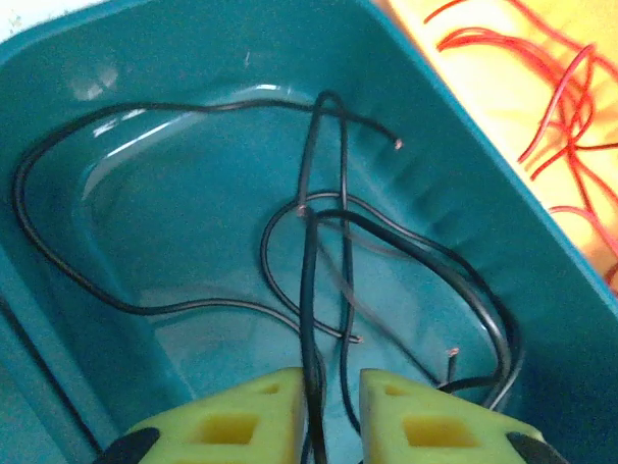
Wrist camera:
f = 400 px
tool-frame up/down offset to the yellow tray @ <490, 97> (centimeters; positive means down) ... -4.1
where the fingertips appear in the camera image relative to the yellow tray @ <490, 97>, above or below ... below
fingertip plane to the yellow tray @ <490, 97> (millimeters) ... 210
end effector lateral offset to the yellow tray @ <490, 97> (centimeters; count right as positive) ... 10.3
